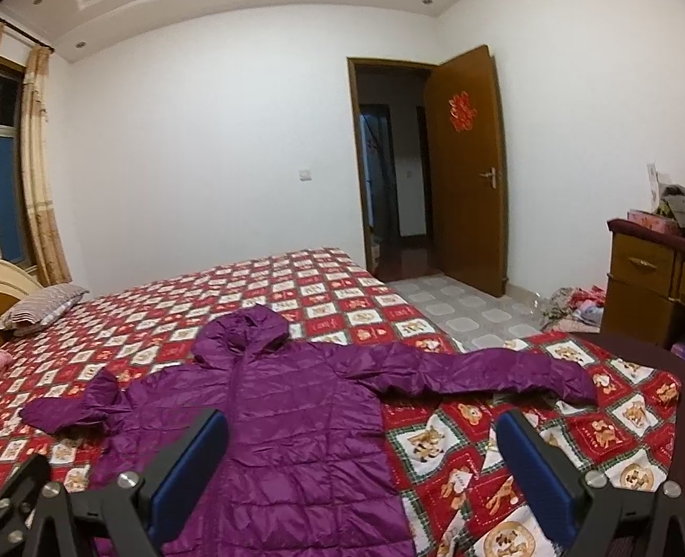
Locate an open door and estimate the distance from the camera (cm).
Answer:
(464, 172), 229.5 cm

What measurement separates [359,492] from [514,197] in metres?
2.146

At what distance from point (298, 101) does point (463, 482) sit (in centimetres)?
242.4

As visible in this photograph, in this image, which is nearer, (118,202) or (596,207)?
(596,207)

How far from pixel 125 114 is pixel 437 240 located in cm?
288.7

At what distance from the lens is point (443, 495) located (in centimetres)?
27.0

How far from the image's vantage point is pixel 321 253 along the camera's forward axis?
57.64 inches

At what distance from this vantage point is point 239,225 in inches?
86.08

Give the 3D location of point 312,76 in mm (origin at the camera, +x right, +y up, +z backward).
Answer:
(-242, 1540, -2073)

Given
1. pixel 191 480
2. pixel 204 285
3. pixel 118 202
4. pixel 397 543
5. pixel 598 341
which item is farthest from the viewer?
pixel 118 202

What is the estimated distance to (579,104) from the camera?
1.176m

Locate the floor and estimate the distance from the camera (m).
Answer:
[474,313], 2.065 m

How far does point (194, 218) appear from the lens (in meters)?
2.078

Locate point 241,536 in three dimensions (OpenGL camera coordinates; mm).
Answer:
(-103, -241, -221)

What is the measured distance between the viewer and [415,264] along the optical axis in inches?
132.15

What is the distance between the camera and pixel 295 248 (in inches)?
92.15

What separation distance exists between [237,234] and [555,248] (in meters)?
2.104

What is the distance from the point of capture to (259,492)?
0.277m

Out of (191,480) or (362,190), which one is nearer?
(191,480)
